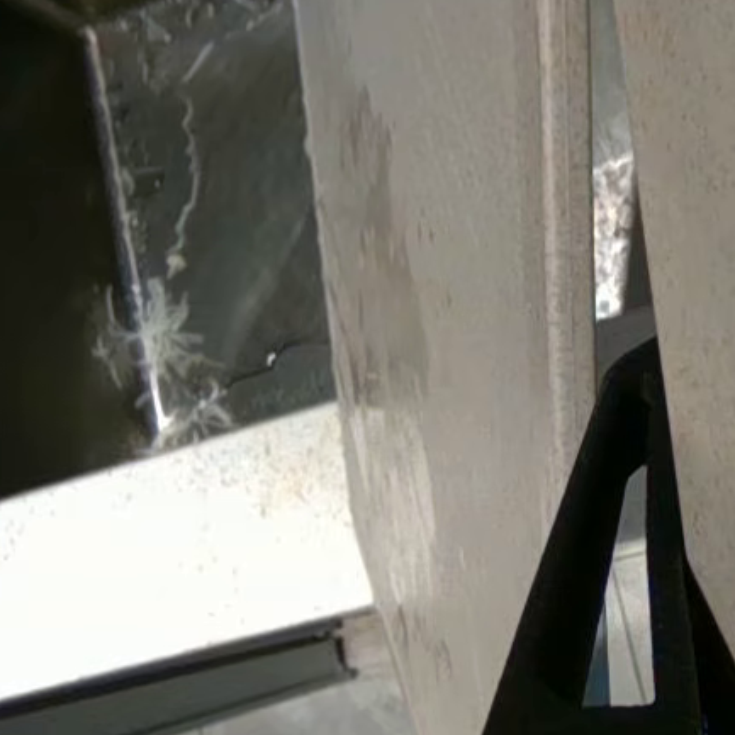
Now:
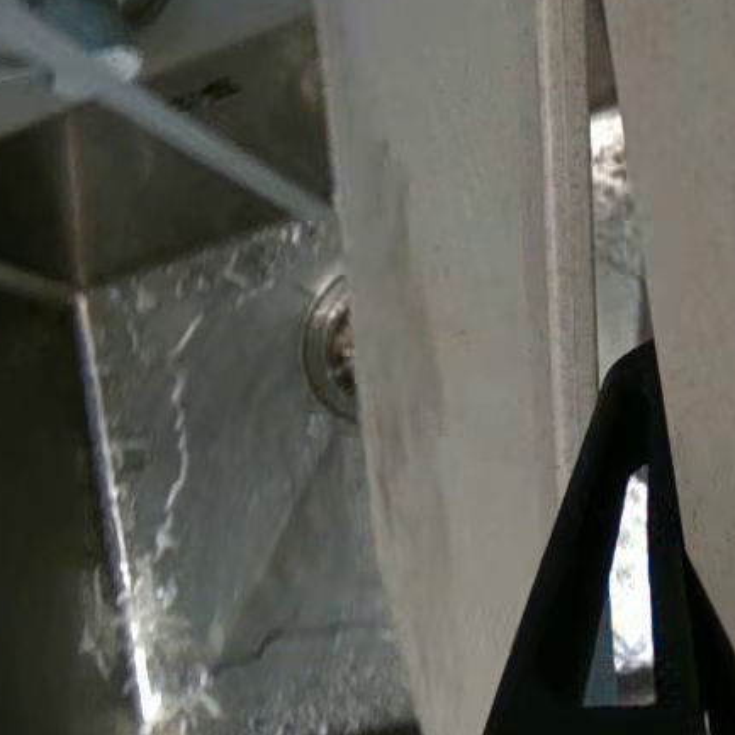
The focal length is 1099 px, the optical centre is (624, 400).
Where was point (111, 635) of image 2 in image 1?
[124, 349]
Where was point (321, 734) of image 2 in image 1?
hidden
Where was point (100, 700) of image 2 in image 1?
[113, 408]
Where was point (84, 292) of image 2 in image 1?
[92, 23]
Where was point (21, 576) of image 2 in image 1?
[34, 273]
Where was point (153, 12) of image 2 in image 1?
out of view
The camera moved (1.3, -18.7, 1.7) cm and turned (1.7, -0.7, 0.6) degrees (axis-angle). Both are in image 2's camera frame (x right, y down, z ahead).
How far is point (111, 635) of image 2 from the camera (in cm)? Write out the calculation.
In image 1: (124, 349)
Lens distortion: small
Without the rotation = (124, 349) rotated by (-1.7, 0.7, -0.6) degrees = (140, 387)
Disparity in y = 387 - 635 = -248 px
Pixels from centre = 387 - 400 = -13 px
Depth = (focal length · move down - pixels from centre · move ahead) / disparity = (1099 · (-18.7) - (-13) · 1.7) / (-248) = (-20551.3 - (-22.1)) / (-248) = -20529.2 / (-248) = 82.8 cm
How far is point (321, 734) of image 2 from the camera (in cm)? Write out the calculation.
In image 1: hidden, so can't triangulate
Depth ≈ 76.9 cm
